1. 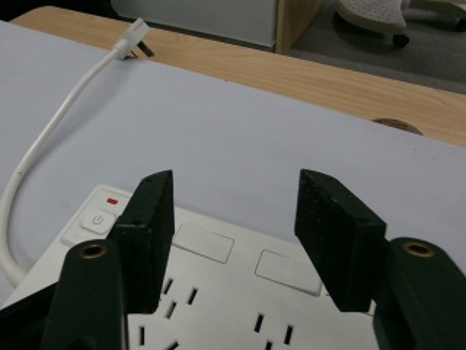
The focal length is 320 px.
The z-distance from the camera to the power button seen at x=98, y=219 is 16.7cm.
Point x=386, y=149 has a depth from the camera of 23.3cm.
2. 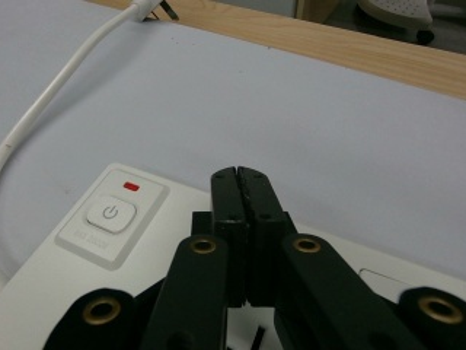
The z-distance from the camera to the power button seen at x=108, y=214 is 11.4cm.
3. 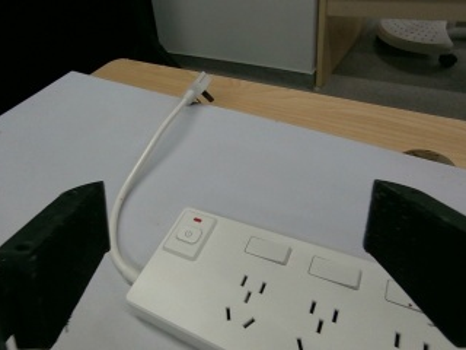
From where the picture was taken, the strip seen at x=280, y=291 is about 19.7cm away.
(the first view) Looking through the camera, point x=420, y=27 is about 160.8cm away.
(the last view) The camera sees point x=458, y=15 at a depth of 112.3cm.
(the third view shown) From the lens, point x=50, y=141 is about 39.4cm away.
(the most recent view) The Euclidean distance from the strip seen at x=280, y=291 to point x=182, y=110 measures 27.3cm.
